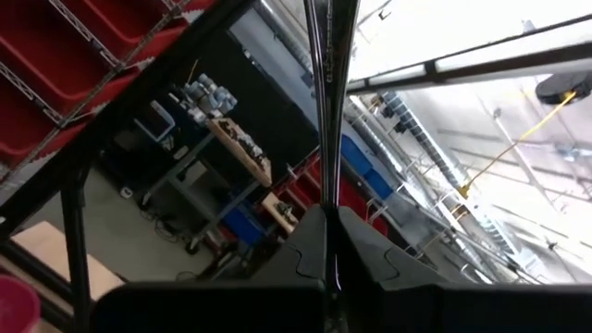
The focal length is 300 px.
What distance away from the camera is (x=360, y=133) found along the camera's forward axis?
14.344 ft

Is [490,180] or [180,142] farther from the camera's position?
[490,180]

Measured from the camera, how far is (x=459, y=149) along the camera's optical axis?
3.922m

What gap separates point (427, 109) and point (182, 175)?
311.8 cm

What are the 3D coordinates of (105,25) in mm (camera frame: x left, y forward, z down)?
(791, 1230, -590)

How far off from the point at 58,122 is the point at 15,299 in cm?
108.5

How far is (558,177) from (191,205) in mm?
3517

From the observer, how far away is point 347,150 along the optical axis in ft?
13.051

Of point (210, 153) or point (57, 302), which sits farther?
point (210, 153)

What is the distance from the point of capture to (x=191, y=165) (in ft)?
9.486

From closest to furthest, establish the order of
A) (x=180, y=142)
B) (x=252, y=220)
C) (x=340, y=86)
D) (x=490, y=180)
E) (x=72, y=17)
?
(x=340, y=86) → (x=72, y=17) → (x=180, y=142) → (x=252, y=220) → (x=490, y=180)

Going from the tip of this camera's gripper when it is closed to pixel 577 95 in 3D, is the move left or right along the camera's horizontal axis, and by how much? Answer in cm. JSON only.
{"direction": "right", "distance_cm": 158.9}

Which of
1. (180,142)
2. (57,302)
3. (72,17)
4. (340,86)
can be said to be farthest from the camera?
(180,142)

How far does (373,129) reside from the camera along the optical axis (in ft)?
14.224

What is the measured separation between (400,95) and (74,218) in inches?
166.82

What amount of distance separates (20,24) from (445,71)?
2102 millimetres

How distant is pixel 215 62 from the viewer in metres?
3.826

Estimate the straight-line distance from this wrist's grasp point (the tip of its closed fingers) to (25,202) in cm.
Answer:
59.9

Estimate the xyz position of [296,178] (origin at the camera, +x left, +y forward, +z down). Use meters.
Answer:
(0.009, 3.790, 0.125)

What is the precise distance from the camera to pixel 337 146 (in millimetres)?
103

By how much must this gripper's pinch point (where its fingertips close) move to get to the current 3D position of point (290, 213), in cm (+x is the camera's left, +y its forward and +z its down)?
(8.0, 325.3, 48.5)

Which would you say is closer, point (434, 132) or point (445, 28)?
point (445, 28)

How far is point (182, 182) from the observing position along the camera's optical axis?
280.0cm

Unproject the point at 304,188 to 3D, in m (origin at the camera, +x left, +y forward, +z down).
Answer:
(-0.098, 3.851, 0.257)

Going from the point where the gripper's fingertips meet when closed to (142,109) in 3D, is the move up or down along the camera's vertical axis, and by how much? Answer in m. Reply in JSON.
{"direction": "up", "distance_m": 0.115}

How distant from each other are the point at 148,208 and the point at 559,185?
3858 mm

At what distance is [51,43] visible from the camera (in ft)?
4.349
